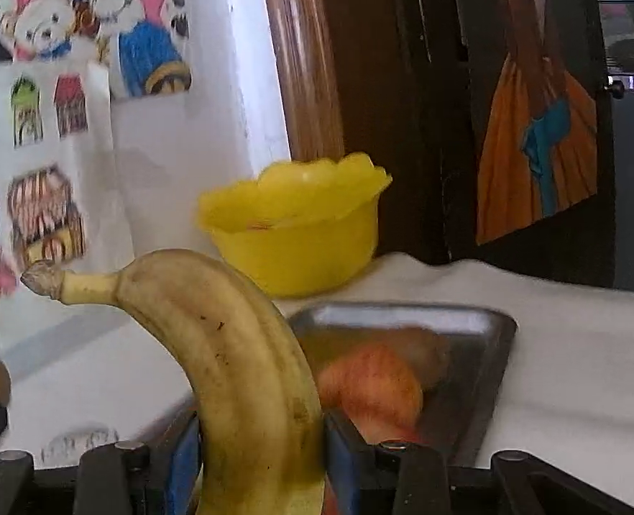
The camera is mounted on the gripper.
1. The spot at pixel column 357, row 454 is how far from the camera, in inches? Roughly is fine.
4 inches.
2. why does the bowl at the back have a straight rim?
It doesn't, the rim is scalloped
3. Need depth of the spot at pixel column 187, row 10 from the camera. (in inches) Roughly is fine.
24 inches.
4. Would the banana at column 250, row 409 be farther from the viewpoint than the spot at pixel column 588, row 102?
No.
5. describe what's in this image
A gripper holds a banana in front of a metal tray with reddish fruit and a yellow bowl, with colorful drawings on the wall to the left.
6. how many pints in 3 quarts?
There are 6 pints in 3 quarts.
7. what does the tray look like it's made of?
Shiny metal
